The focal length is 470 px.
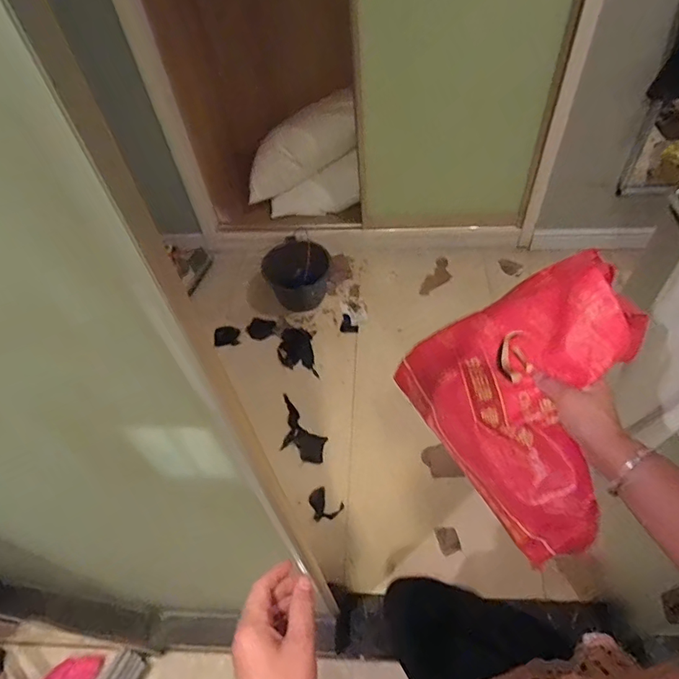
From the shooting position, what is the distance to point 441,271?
1886mm

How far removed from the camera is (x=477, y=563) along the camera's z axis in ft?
4.22

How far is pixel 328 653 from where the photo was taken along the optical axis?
113.4 centimetres

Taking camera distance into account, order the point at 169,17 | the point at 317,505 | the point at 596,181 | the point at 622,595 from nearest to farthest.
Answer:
the point at 622,595, the point at 317,505, the point at 596,181, the point at 169,17

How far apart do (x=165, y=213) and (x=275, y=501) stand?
1164 millimetres

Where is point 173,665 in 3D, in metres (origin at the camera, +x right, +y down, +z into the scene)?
(-0.422, 0.833, 1.212)

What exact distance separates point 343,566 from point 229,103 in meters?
1.76

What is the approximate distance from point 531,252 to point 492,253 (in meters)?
0.15

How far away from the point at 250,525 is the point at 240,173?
1.46m

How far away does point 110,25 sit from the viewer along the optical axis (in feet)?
4.55

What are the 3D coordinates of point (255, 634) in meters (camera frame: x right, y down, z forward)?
(-0.068, 0.238, 0.381)

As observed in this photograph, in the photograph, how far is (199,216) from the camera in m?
1.96

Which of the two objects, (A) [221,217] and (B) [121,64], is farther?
(A) [221,217]

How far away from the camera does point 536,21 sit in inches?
54.19

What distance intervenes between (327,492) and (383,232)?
1053 mm

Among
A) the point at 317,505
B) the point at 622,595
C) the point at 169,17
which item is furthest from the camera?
the point at 169,17

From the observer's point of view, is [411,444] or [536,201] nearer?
[411,444]

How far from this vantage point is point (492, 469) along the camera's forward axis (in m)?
0.55

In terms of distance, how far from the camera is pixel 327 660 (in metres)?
1.14

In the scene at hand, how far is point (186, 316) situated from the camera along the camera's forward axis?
1857 millimetres

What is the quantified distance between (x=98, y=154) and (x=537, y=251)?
1.63 m

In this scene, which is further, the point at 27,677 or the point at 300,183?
the point at 300,183

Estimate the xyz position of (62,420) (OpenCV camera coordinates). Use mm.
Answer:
(-665, 195, 1152)
